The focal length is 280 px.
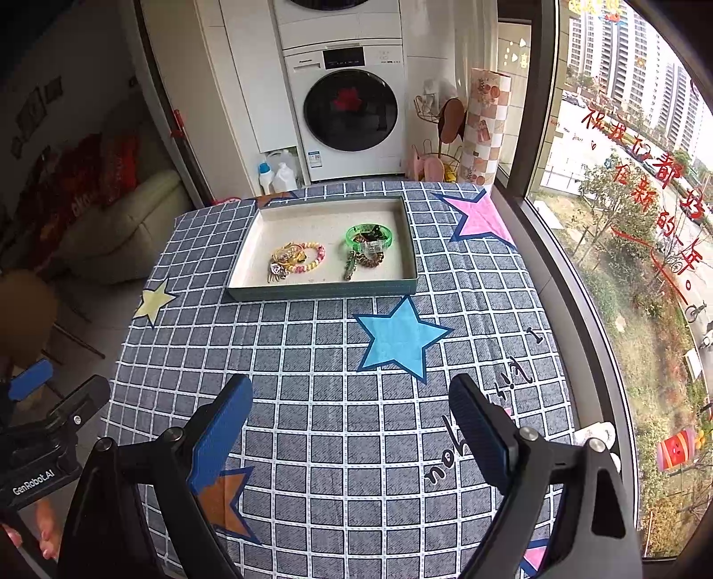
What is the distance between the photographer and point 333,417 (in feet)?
1.01

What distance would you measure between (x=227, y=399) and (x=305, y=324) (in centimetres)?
29.3

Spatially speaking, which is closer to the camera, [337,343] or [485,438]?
[485,438]

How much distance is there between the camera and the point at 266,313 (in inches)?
15.84

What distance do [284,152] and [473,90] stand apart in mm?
1096

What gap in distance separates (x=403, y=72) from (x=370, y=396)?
4.746 feet

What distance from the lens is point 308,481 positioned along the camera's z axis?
264 mm

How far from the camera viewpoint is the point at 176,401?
330 millimetres

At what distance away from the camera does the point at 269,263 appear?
45.8cm

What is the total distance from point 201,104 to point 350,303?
1.17 m

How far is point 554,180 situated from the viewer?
3.006 feet

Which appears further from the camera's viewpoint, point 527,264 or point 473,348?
point 527,264

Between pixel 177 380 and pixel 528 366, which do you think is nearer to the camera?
pixel 528 366

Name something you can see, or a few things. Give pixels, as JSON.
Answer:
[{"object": "shallow box tray", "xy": [407, 250]}, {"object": "green bangle", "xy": [369, 236]}, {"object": "window", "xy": [624, 223]}]

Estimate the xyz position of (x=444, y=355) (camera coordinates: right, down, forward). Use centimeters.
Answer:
(12.3, 6.6, 33.6)

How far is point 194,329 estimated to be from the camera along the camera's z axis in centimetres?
40.1

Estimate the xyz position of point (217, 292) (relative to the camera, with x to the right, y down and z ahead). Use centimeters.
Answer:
(-22.9, -2.1, 44.0)

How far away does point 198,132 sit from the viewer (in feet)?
3.02
